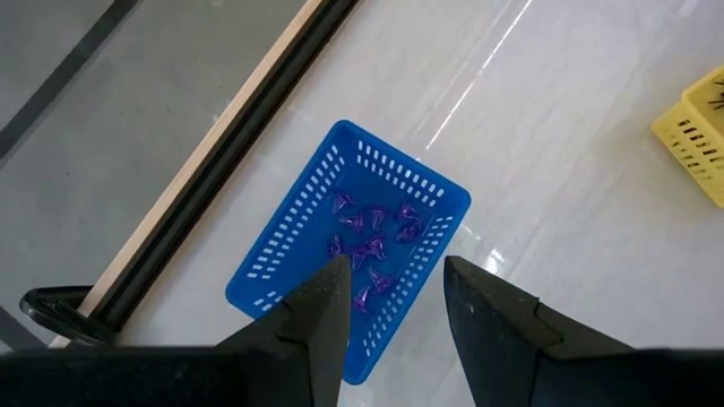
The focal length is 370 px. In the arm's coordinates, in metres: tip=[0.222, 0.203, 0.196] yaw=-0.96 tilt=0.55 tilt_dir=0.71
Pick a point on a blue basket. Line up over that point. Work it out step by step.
Blue basket: pixel (358, 165)
Going straight down, the gripper lands at: (393, 278)
Error right in the image ≈ -0.029 m
Error up in the image ≈ 0.095 m
Image right, in the arm's axes = (cos(yaw), sin(yaw)) = (cos(-0.96), sin(-0.96)) = (0.574, -0.819)
Image up, in the arm's axes = (-sin(yaw), cos(yaw)) = (0.819, 0.574)
Move = error right × image right + error up × image up = -0.029 × (0.574, -0.819) + 0.095 × (0.819, 0.574) = (0.061, 0.078) m
Goal = tip + move = (0.222, 0.203) + (0.061, 0.078) = (0.283, 0.281) m
Length of the move = √(0.061² + 0.078²) = 0.099 m
Lined up before moving (within 0.02 m)? 0.099 ≥ 0.02, so no
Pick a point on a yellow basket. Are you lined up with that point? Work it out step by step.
Yellow basket: pixel (687, 129)
Going straight down, the gripper lands at: (393, 278)
Error right in the image ≈ 0.224 m
Error up in the image ≈ 0.111 m
Image right, in the arm's axes = (cos(yaw), sin(yaw)) = (cos(-0.96), sin(-0.96)) = (0.574, -0.819)
Image up, in the arm's axes = (-sin(yaw), cos(yaw)) = (0.819, 0.574)
Move = error right × image right + error up × image up = 0.224 × (0.574, -0.819) + 0.111 × (0.819, 0.574) = (0.219, -0.120) m
Goal = tip + move = (0.222, 0.203) + (0.219, -0.120) = (0.441, 0.083) m
Length of the move = √(0.219² + (-0.120)²) = 0.250 m
Lined up (within 0.02 m)? 0.250 ≥ 0.02, so no
